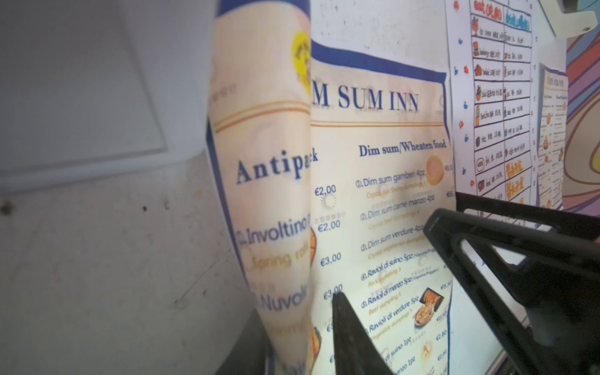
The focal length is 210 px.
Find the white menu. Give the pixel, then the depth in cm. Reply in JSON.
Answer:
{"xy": [486, 130], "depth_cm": 19.7}

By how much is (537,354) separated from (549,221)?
92 millimetres

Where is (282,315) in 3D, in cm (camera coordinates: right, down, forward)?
(-0.6, 3.9, 6.7)

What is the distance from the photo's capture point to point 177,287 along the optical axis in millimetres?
79

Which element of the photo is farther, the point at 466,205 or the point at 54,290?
the point at 466,205

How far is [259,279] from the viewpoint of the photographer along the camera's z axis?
65 mm

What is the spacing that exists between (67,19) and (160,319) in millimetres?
94

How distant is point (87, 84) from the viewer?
0.063 meters

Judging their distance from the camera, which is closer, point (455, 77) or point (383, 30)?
point (383, 30)

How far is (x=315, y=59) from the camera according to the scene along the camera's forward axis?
9.7cm

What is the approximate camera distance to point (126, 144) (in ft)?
0.225

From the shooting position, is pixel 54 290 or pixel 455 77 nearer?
pixel 54 290

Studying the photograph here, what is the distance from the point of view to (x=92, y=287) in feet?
0.221

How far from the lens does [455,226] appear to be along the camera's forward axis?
0.359 ft

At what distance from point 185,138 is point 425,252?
164 mm

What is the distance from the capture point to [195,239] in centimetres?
8.1

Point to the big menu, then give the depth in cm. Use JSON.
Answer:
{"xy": [389, 162], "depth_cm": 12.6}

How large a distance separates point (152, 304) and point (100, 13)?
9.0cm

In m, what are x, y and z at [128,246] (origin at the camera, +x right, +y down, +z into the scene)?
(-0.059, 0.020, 0.071)
